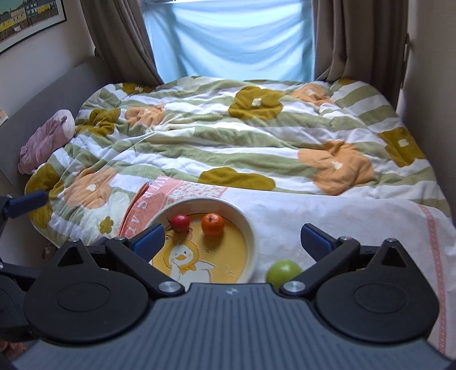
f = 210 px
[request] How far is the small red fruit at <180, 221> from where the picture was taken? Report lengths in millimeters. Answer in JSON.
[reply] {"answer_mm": 352}
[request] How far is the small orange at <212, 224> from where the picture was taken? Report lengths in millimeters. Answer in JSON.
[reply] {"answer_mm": 339}
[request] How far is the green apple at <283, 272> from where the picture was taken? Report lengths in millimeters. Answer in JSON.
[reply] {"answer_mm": 255}
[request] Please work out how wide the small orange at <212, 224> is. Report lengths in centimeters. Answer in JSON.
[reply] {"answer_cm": 3.8}
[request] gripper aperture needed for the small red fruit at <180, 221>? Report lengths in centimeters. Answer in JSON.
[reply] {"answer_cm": 3.4}
